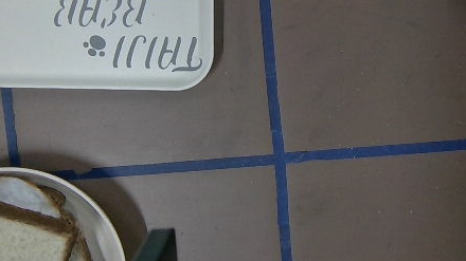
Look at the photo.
my fingertips and the plate @ <106, 225>: how far apart in cm? Tell me briefly. -> About 35.9 centimetres.
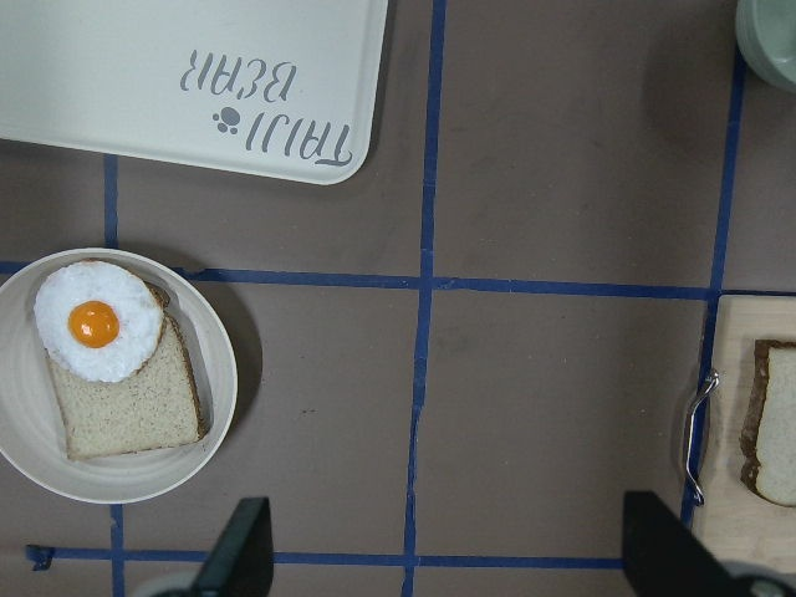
my fingertips and the plate @ <219, 374>: how far apart in cm? Tell me briefly. -> About 33.4 centimetres.
